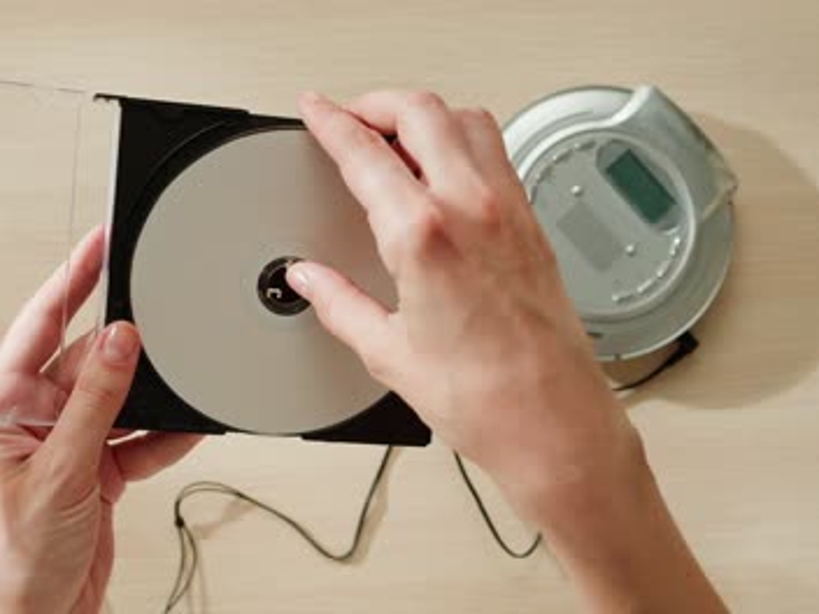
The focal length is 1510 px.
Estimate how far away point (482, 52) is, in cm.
72.6
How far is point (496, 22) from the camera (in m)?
0.727
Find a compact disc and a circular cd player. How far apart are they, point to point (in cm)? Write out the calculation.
Compact disc: at (245, 291), depth ≈ 59.8 cm
Circular cd player: at (627, 210), depth ≈ 72.0 cm
Offset in the image plane ≈ 18.3 cm
Depth offset = 72.0 - 59.8 = 12.2 cm
Straight-line distance = √(offset in the image plane² + depth offset²) = √(18.3² + 12.2²) = 22.0 cm
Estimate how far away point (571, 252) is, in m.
0.720
